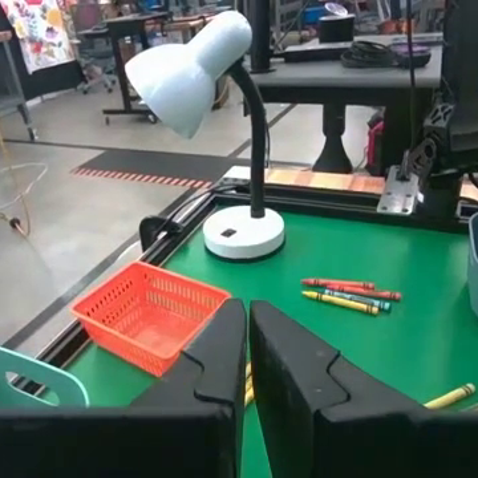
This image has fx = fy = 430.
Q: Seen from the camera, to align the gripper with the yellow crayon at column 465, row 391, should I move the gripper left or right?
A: right
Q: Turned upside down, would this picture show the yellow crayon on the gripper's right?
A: no
